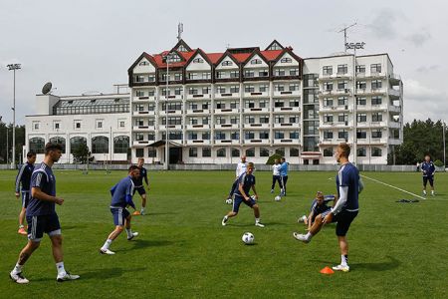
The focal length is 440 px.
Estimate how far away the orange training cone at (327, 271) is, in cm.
856.2
